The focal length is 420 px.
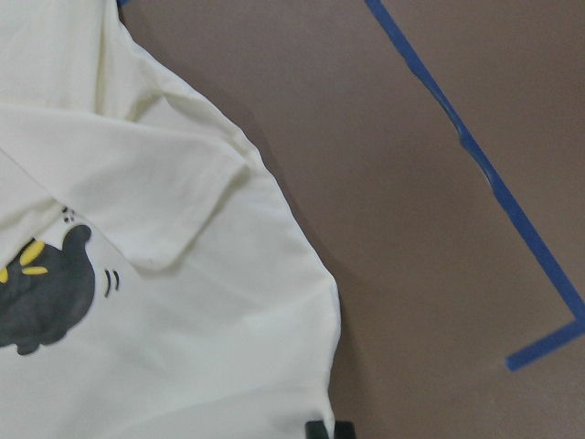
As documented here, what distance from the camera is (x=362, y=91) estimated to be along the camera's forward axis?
1.041ft

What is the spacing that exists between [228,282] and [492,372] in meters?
0.193

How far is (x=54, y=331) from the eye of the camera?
31.8 cm

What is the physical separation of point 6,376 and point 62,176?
0.158 metres

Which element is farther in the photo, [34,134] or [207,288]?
[34,134]

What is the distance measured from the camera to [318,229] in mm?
317

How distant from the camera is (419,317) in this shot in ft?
0.985

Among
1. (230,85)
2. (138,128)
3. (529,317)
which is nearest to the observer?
(529,317)

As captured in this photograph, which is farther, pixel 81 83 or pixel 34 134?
pixel 81 83

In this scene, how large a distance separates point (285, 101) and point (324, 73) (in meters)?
0.036

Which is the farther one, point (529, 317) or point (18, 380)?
point (18, 380)

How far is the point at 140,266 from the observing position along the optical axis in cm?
31.0

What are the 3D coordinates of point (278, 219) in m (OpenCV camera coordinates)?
(-0.011, 0.001, 0.298)

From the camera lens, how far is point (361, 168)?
1.032ft

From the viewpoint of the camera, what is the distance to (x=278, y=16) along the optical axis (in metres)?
0.334

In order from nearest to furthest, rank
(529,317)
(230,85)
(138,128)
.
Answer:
(529,317) → (138,128) → (230,85)

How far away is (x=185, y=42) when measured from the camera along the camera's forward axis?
34.8 cm

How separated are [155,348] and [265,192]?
0.137 m

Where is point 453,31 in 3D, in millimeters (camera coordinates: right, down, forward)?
(117, -136, 308)

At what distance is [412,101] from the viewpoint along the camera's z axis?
0.310 m

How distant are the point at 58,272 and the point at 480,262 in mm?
310

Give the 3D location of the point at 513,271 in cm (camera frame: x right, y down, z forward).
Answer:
(15.1, 3.6, 29.1)

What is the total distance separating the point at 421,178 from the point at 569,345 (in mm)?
148
